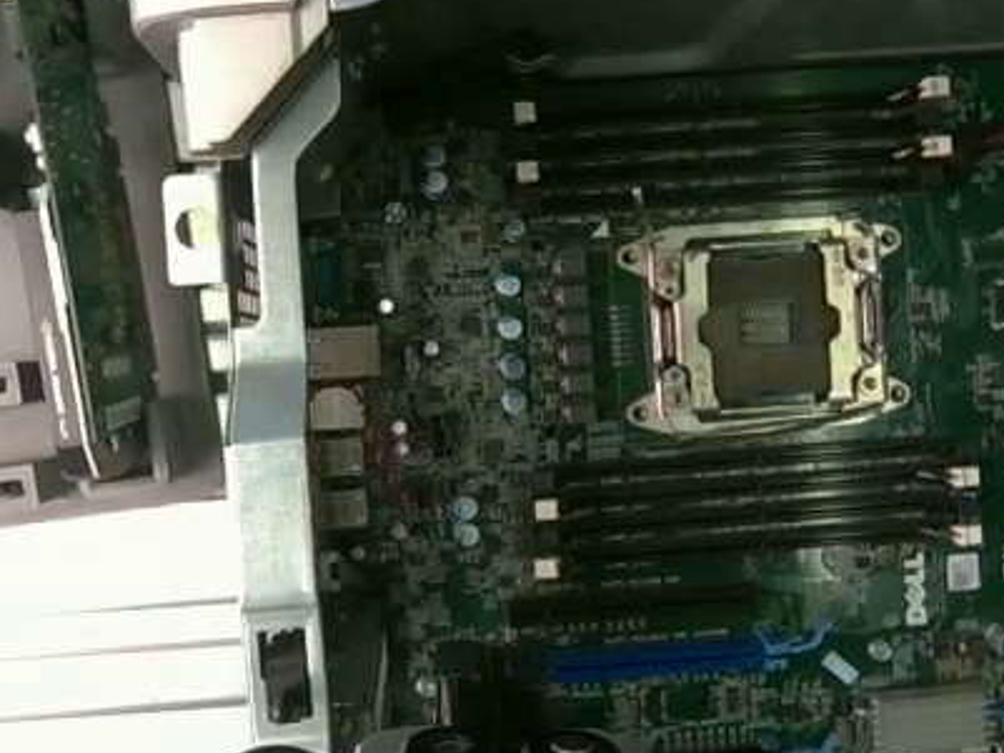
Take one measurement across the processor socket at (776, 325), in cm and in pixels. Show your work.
True size ≈ 8.4 cm
Opposite edges: (652, 333), (881, 319)
Apparent size = √((881 − 652)² + (333 − 319)²) = 229 px
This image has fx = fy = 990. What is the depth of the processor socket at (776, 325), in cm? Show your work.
Distance = focal length × true size / apparent size = 990 × 8.4 / 229 = 36.3 cm
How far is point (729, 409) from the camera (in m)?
0.353
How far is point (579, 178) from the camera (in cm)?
35.0
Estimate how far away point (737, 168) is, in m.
0.352
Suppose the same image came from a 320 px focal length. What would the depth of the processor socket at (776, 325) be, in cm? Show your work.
Distance = focal length × true size / apparent size = 320 × 8.4 / 229 = 11.7 cm
